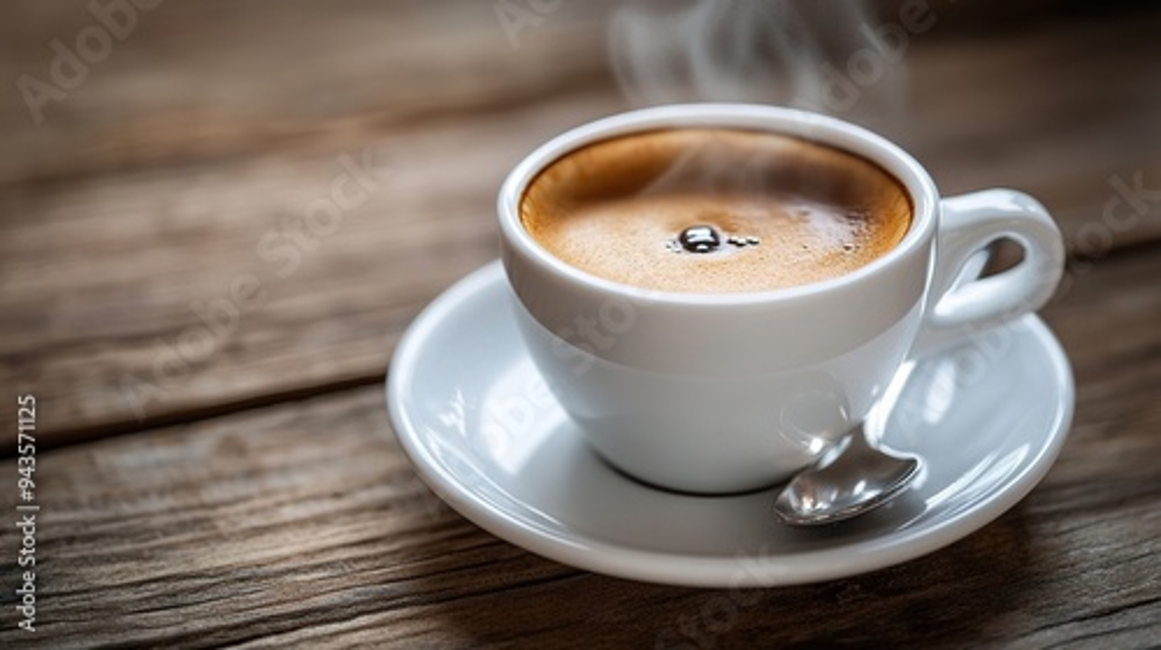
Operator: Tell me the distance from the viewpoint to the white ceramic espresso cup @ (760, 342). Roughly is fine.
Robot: Its depth is about 38 cm.
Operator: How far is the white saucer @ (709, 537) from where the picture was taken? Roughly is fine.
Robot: I'd estimate 39 cm.
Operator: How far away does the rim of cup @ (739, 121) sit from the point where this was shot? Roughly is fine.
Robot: That's 44 cm.
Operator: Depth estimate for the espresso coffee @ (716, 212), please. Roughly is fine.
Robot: I'd say 43 cm.
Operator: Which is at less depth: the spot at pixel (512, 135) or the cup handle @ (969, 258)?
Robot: The cup handle @ (969, 258), I think.
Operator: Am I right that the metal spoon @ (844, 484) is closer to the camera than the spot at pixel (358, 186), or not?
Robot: yep
